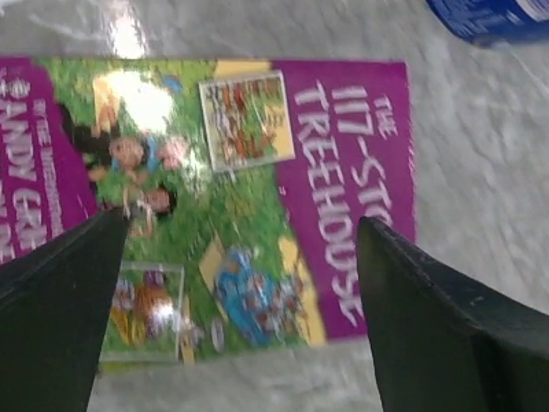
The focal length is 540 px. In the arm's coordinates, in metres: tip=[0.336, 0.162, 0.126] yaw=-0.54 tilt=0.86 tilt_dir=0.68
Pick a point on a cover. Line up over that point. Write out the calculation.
Cover: at (243, 166)
Spot straight below the gripper: (173, 188)
Offset right in the image ≈ 0.031 m
Offset up in the image ≈ 0.009 m
Image right, in the arm's axes = (cos(yaw), sin(yaw)) = (cos(-0.54), sin(-0.54)) = (0.858, -0.514)
Image up, in the arm's axes = (-sin(yaw), cos(yaw)) = (0.514, 0.858)
Move = offset right × image right + offset up × image up = 0.031 × (0.858, -0.514) + 0.009 × (0.514, 0.858) = (0.031, -0.008) m
New position = tip + move = (0.336, 0.162) + (0.031, -0.008) = (0.367, 0.154) m
Length of the move = √(0.031² + (-0.008)²) = 0.032 m
Lined up before moving (within 0.02 m)? 0.032 ≥ 0.02, so no
